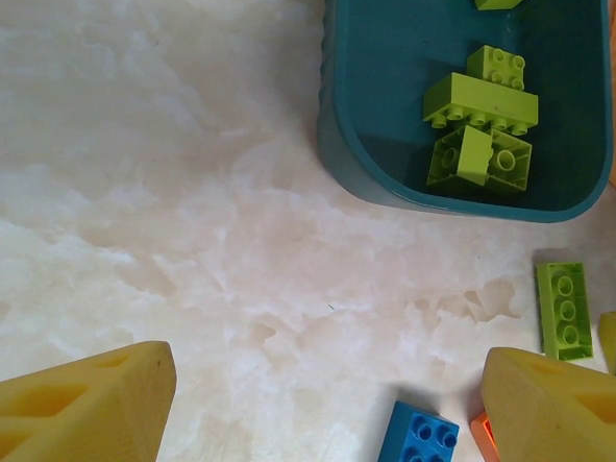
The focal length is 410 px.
> If this photo were rotated 90 degrees clockwise, would the blue lego seen at x=420, y=436 be below or above the small green brick seen at x=561, y=282?
above
> To drag the dark teal tray seen at x=403, y=24 away from the centre of the photo, which way should it be pulled, left or right?
right
> Would a line sliding down from the top of the photo reach the small green brick seen at x=561, y=282 before the blue lego seen at x=420, y=436?
yes
